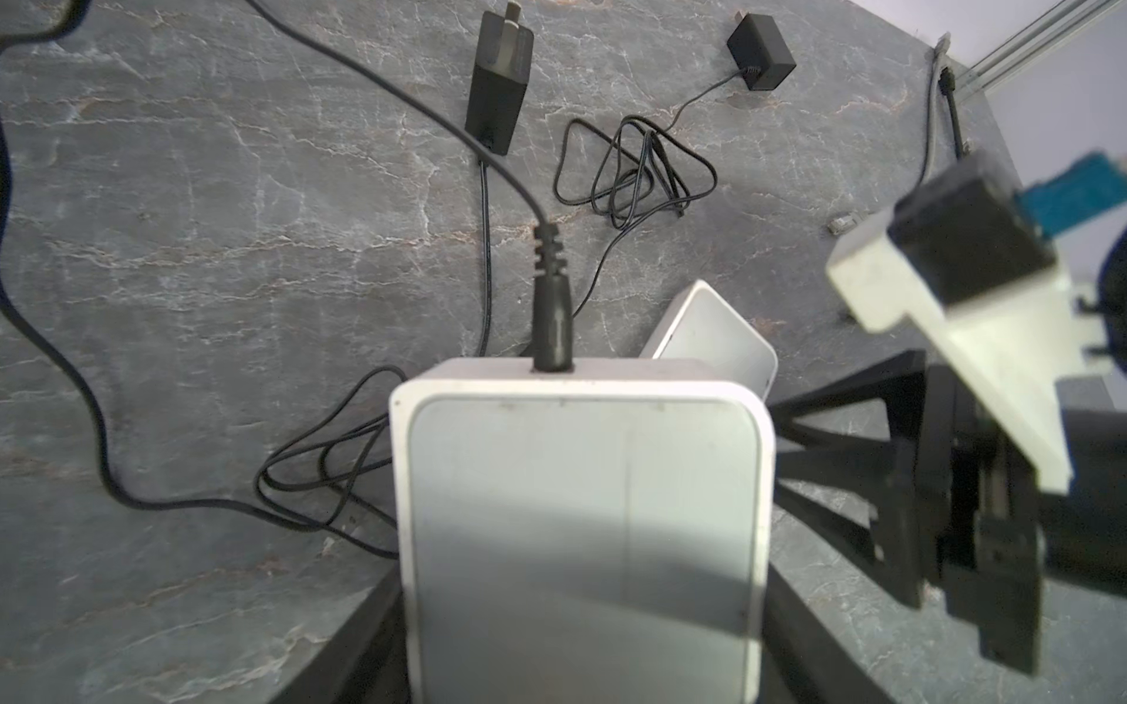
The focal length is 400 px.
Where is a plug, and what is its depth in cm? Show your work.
Position in the image: (502, 67)
Endpoints: (473, 73), (528, 81)
Size in pixels = √((528 - 473)² + (81 - 73)²) = 56 px
Actual size ≈ 2.6 cm
Depth = focal length · actual size / size in pixels = 400 · 2.6 / 56 = 18.6 cm
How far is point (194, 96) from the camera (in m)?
0.180
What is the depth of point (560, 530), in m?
0.073
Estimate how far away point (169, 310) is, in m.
0.156
